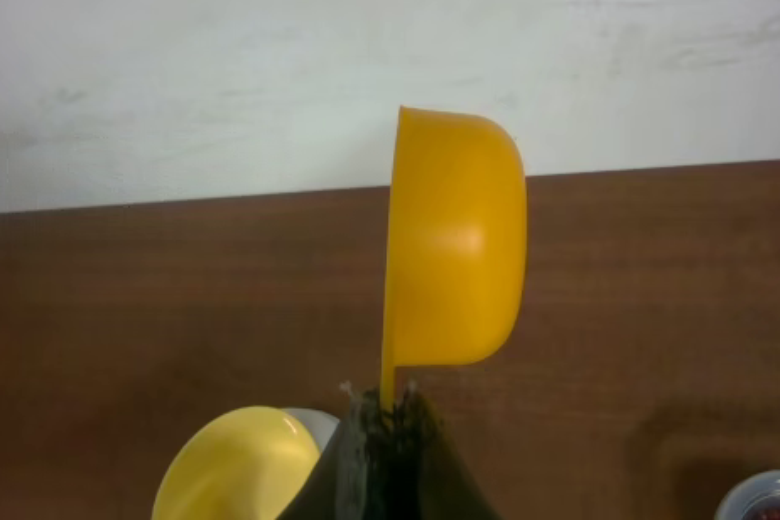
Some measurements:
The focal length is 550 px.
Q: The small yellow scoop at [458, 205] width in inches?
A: Approx. 1.0 inches.
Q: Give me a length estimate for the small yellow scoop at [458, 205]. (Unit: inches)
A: Approx. 2.0 inches.
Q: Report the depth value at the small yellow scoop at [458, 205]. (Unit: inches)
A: Approx. 4.0 inches.
